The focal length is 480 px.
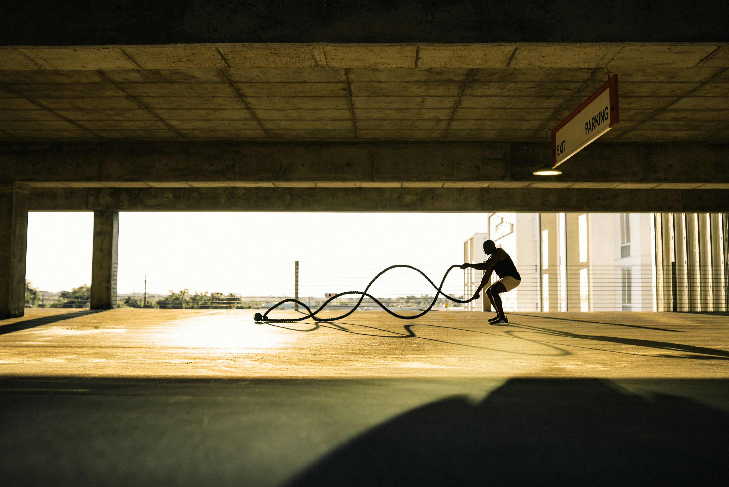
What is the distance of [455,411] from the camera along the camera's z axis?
3.08m

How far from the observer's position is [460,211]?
1388 centimetres

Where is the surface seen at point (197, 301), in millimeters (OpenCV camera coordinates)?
(-7339, 2552, 21227)

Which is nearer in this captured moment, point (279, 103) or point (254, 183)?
point (279, 103)

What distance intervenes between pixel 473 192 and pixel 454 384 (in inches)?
414

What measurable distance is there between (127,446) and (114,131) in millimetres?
8596

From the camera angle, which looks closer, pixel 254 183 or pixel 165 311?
pixel 254 183

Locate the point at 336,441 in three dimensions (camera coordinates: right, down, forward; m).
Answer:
(-0.14, 1.02, 2.50)

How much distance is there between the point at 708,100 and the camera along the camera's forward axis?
739 cm

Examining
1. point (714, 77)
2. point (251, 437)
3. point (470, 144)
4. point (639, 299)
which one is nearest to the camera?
point (251, 437)

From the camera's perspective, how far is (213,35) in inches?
190

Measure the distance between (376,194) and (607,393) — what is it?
35.3ft

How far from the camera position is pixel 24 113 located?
8.33 metres

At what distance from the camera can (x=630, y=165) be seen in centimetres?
1004

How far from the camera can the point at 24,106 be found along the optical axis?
7.97 m

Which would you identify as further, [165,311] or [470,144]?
[165,311]

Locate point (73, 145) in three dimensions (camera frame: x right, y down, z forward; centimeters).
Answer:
(-632, -214, 1039)

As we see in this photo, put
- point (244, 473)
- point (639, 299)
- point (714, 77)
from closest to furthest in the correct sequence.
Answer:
point (244, 473) → point (714, 77) → point (639, 299)

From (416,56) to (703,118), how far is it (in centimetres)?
628

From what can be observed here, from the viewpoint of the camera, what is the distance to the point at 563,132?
7137 mm

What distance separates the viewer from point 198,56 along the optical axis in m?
5.11

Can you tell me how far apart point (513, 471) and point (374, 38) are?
4050mm

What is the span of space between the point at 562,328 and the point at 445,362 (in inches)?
199
